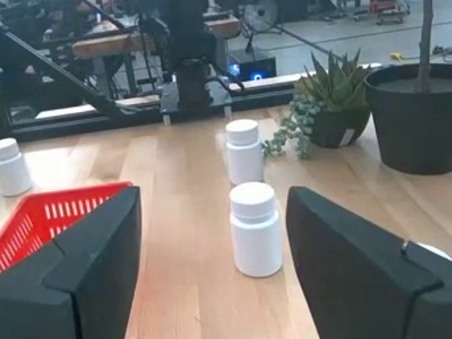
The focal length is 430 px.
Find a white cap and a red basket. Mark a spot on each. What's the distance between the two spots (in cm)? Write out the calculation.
White cap: pixel (251, 195), depth ≈ 33.8 cm
Red basket: pixel (49, 211), depth ≈ 43.1 cm
Difference in the image plane ≈ 18.9 cm
Depth difference = 43.1 − 33.8 = 9.3 cm
Distance = √(difference in the image plane² + depth difference²) = √(18.9² + 9.3²) = 21.1 cm
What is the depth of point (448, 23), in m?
3.94
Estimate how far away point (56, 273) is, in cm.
6.4
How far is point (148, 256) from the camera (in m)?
0.41
